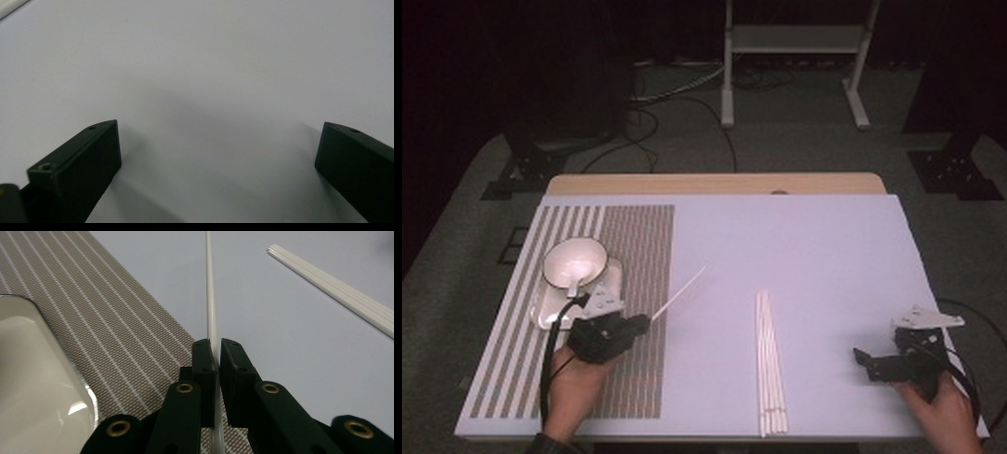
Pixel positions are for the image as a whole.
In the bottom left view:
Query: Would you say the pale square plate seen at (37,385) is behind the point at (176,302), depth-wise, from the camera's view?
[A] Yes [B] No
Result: B
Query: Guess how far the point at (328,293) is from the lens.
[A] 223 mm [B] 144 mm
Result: A
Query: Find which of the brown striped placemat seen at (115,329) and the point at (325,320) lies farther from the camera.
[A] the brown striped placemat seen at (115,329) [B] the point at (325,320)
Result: B
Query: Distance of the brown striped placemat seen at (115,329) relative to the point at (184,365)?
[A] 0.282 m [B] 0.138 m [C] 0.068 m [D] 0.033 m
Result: C
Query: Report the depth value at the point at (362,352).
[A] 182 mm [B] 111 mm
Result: A
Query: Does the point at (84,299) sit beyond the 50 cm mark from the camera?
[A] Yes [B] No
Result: B
